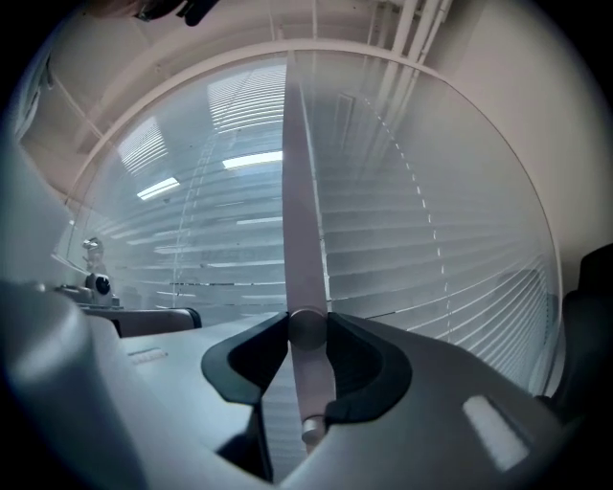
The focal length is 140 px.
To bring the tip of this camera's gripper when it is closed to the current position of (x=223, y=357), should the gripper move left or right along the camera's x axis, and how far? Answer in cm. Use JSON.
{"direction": "left", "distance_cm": 2.8}

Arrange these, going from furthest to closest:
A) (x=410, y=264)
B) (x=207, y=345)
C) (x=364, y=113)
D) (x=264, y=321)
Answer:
1. (x=364, y=113)
2. (x=410, y=264)
3. (x=264, y=321)
4. (x=207, y=345)

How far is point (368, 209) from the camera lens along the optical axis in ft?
0.571

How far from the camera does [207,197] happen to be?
0.621ft

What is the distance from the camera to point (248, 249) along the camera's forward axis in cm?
16.6

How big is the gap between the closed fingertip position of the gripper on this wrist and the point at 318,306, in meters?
0.016

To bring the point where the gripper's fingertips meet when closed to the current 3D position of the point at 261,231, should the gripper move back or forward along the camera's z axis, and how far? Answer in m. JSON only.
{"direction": "forward", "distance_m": 0.066}

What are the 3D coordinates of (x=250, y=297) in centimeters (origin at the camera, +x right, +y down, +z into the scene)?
(-6.5, 6.2, 15.3)

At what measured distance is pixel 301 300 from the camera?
0.351 feet

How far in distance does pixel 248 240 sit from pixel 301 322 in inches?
4.49

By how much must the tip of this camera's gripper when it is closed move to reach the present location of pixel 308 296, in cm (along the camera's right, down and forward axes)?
(0.8, -1.2, 0.1)

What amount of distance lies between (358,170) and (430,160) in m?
0.160

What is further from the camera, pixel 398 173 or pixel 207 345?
pixel 398 173

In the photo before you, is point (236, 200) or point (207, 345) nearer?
point (207, 345)

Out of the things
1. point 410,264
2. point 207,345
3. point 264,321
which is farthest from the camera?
point 410,264

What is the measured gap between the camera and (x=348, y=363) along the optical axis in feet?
0.239

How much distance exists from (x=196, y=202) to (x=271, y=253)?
152 mm

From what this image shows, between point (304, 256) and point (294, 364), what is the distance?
88 millimetres

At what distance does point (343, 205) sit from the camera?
0.577 feet

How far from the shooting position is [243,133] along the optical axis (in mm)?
224

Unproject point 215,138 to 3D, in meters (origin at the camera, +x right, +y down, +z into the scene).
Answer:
(-0.189, -0.213, 0.228)

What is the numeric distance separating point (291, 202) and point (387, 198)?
138 millimetres

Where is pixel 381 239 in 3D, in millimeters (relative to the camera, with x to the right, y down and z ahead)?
(89, -3, 162)

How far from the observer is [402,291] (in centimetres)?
14.6

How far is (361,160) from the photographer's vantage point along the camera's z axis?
0.651 ft

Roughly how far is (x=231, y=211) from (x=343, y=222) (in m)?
0.147

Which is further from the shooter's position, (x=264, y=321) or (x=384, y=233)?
(x=384, y=233)
